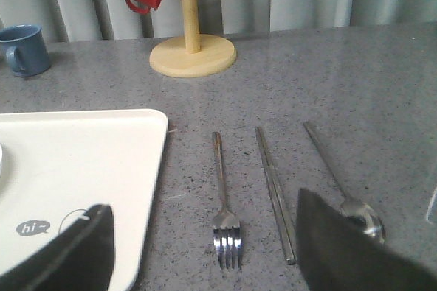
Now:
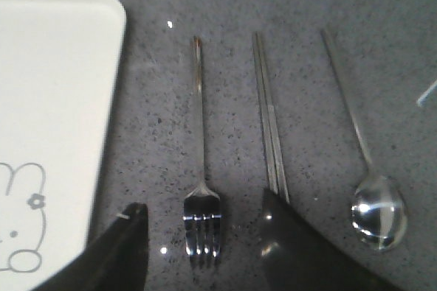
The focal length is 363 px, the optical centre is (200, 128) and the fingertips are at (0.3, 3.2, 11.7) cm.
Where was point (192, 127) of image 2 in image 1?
[216, 183]
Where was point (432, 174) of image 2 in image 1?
[399, 202]
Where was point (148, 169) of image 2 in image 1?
[184, 209]
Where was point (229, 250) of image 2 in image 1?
[248, 257]
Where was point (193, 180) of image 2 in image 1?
[218, 213]
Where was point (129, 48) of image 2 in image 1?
[170, 141]
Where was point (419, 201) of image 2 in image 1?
[392, 219]
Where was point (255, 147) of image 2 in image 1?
[263, 192]
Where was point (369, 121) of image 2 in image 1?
[346, 173]
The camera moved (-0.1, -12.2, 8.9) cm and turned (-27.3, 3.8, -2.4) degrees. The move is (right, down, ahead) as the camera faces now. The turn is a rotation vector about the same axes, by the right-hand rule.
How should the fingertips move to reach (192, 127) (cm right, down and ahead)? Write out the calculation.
Match in image 1: (216, 183)
Lens distortion: small
With the camera's turn undone = (216, 183) rotated by (27.3, -3.8, 2.4) degrees = (193, 5)
Parallax in y = 5 - 127 = -122 px
Pixels from centre = 5 - 128 = -123 px
Depth = (focal length · move down - pixels from centre · move ahead) / parallax = (363 · (-12.2) - (-123) · 8.9) / (-122) = (-4428.6 - (-1094.7)) / (-122) = -3333.9 / (-122) = 27.3 cm
Right of the camera = (x - centre x) · depth / focal length = (192 - 200) · 27.3 / 363 = -0.6 cm
Down from the camera = (y - centre y) · depth / focal length = (127 - 128) · 27.3 / 363 = -0.1 cm
From the fingertips = (right, down, depth) - fingertips = (-0.6, -0.1, 27.3) - (0.3, 3.2, 11.7) = (-0.9, -3.3, 15.6) cm
If I closed now, would that point be between the fingertips? no
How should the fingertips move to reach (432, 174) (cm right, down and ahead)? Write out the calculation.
Match in image 1: (399, 202)
Lens distortion: small
With the camera's turn undone = (399, 202) rotated by (27.3, -3.8, 2.4) degrees = (371, 34)
Parallax in y = 34 - 174 = -140 px
Pixels from centre = 34 - 128 = -94 px
Depth = (focal length · move down - pixels from centre · move ahead) / parallax = (363 · (-12.2) - (-94) · 8.9) / (-140) = (-4428.6 - (-836.6)) / (-140) = -3592 / (-140) = 25.7 cm
Right of the camera ≈ 16.3 cm
Down from the camera ≈ 3.2 cm
From the fingertips = (right, down, depth) - fingertips = (16.3, 3.2, 25.7) - (0.3, 3.2, 11.7) = (16.0, 0.0, 14.0) cm
If I closed now, would that point be between the fingertips? no
